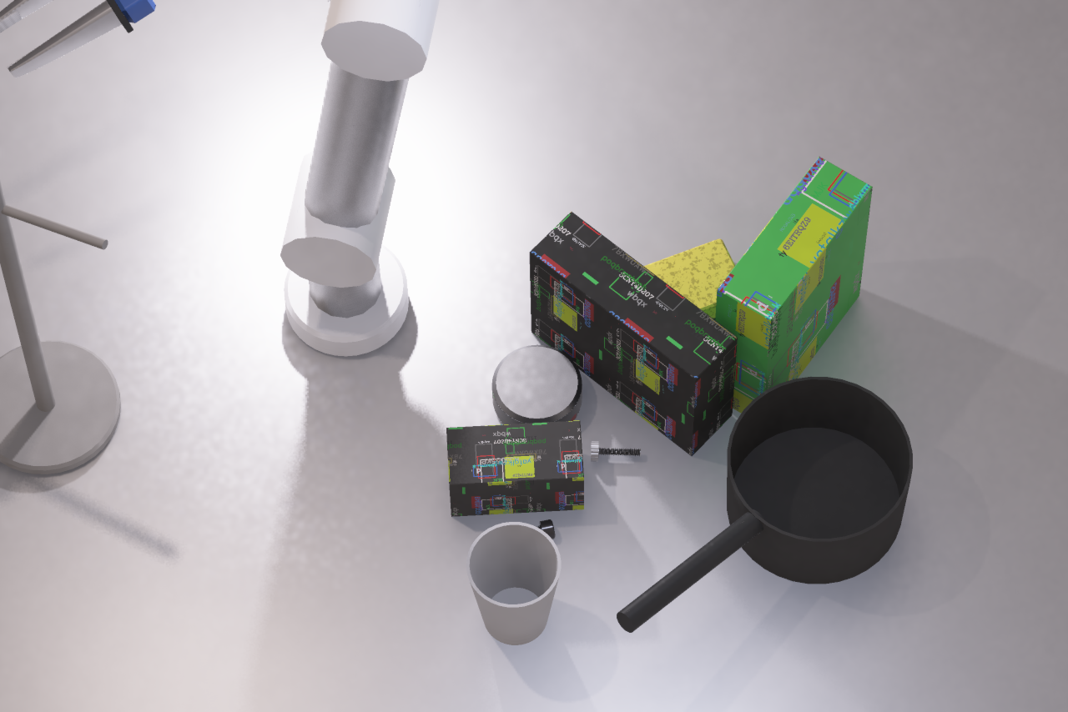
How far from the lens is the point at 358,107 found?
3.467 metres

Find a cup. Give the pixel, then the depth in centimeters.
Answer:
[514,579], 369.2 centimeters

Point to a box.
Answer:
(516, 468)

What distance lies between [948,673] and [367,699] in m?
0.531

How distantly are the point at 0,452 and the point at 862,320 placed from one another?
82.9 cm

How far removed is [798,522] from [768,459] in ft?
0.233

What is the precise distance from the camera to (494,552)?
3645 mm

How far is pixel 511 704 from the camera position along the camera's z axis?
3651 millimetres

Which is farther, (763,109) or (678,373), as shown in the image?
(763,109)

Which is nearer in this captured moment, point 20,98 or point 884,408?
point 884,408

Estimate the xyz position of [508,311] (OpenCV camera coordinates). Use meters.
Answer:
(-0.024, -0.043, 3.848)

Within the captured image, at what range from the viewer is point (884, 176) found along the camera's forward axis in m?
3.916

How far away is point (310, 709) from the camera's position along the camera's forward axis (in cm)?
365.1

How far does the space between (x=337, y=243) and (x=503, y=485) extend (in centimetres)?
27.2

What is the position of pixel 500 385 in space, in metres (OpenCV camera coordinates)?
(-0.032, 0.028, 3.769)

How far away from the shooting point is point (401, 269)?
383.3 cm

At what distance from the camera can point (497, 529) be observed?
3618 millimetres

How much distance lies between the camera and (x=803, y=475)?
3755mm

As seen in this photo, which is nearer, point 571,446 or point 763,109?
point 571,446
